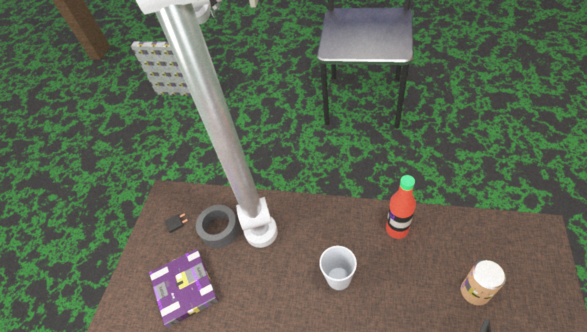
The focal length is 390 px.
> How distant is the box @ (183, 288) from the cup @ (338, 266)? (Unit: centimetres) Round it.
40 centimeters.
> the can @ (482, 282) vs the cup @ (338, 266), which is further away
The cup.
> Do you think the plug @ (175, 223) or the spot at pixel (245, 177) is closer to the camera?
The spot at pixel (245, 177).
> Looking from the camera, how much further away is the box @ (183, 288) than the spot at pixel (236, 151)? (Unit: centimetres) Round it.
22 centimeters.
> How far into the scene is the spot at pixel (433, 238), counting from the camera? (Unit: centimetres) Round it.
103 centimeters.
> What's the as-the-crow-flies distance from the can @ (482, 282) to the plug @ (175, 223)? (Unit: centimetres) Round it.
81 centimeters.
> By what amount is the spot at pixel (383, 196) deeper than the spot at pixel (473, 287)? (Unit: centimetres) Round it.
101 centimeters.
